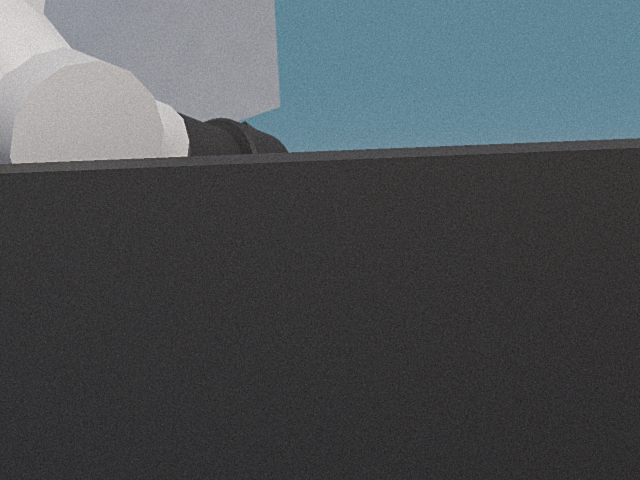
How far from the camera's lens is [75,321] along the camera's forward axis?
112.8cm

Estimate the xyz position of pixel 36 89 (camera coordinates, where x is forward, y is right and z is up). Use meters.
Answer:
(1.146, -0.147, 0.078)

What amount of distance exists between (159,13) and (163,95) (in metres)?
0.253

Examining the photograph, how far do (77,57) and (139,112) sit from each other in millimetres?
44

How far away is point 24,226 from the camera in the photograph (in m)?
1.115

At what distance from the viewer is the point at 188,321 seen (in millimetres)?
1126

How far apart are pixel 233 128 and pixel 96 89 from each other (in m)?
0.144

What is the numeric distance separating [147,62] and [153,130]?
555.1cm

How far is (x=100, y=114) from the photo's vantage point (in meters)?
1.166

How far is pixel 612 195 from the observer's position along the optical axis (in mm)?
1100

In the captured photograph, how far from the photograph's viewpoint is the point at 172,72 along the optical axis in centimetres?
679.8

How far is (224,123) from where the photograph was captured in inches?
50.99

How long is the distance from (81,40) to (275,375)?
17.694ft

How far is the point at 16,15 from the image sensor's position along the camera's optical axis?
119.7cm

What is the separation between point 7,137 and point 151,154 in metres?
0.080

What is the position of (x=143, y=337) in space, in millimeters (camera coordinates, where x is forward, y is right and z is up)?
(1129, -90, -50)

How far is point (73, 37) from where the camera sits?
6.415 metres

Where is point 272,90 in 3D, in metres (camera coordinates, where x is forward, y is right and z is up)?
(7.223, -0.155, 0.488)
